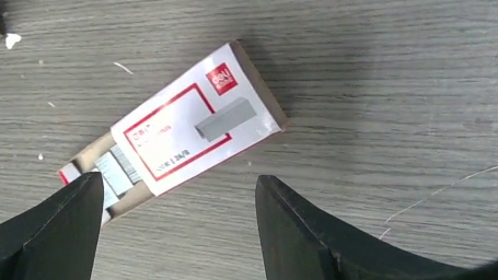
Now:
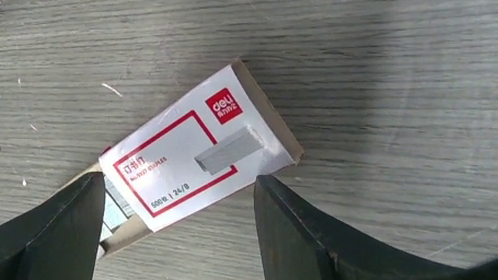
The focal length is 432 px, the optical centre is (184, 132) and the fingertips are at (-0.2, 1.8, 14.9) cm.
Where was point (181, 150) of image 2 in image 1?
[183, 119]
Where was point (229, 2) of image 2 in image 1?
out of view
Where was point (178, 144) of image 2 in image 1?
[181, 114]
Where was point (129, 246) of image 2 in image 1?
[133, 211]
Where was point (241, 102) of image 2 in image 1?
[236, 75]
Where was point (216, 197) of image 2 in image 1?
[212, 162]
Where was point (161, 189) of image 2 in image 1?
[164, 155]
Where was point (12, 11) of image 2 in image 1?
out of view
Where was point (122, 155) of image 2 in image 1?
[131, 124]
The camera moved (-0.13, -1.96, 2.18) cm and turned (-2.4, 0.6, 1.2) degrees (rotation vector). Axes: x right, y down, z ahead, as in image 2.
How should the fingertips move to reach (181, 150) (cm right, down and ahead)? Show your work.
Match in image 1: (183, 119)
Lens distortion: small
Without the rotation = (183, 119) rotated by (2.4, -0.6, -1.2) degrees = (178, 101)
Disparity in y = 101 - 150 = -49 px
Pixels from centre = 101 - 132 = -31 px
Depth = (focal length · move down - pixels from centre · move ahead) / disparity = (432 · (-1.96) - (-31) · 2.18) / (-49) = (-846.72 - (-67.58)) / (-49) = -779.14 / (-49) = 15.9 cm
Right of the camera = (x - centre x) · depth / focal length = (181 - 184) · 15.9 / 432 = -0.1 cm
Down from the camera = (y - centre y) · depth / focal length = (150 - 132) · 15.9 / 432 = 0.7 cm
From the fingertips = (right, down, depth) - fingertips = (-0.1, 0.7, 15.9) - (-0.2, 1.8, 14.9) = (0.1, -1.1, 1.0) cm
Is that point where the fingertips would close? maybe
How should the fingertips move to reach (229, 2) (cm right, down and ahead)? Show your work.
Match in image 1: out of view, so can't triangulate
Estimated depth ≈ 14.0 cm
Right of the camera = (x - centre x) · depth / focal length = (229 - 184) · 14.0 / 432 = 1.5 cm
Down from the camera = (y - centre y) · depth / focal length = (2 - 132) · 14.0 / 432 = -4.2 cm
From the fingertips = (right, down, depth) - fingertips = (1.5, -4.2, 14.0) - (-0.2, 1.8, 14.9) = (1.7, -6.0, -0.9) cm
Is that point where the fingertips would close? no
